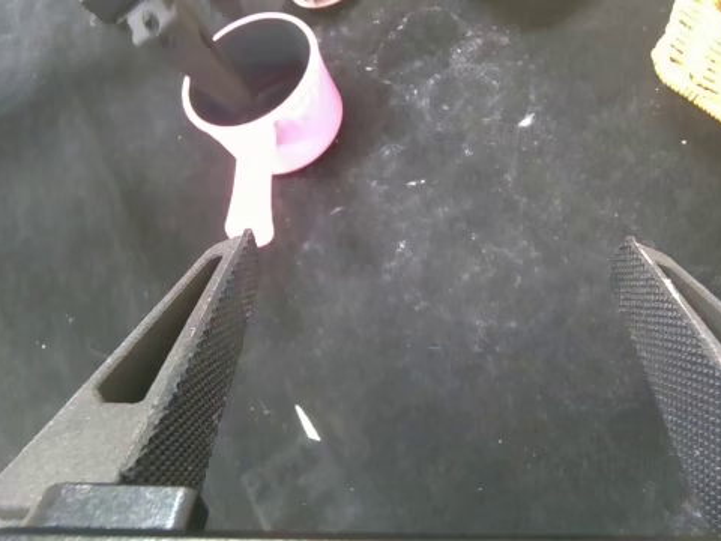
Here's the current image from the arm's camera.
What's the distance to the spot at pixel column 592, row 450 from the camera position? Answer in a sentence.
The spot at pixel column 592, row 450 appears at a camera distance of 20.8 cm.
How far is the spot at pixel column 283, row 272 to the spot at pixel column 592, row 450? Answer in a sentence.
A straight line from the spot at pixel column 283, row 272 to the spot at pixel column 592, row 450 would be 19.1 cm long.
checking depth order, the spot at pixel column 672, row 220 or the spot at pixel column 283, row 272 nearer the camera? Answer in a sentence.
Between the spot at pixel column 672, row 220 and the spot at pixel column 283, row 272, the one closer to the camera is the spot at pixel column 672, row 220.
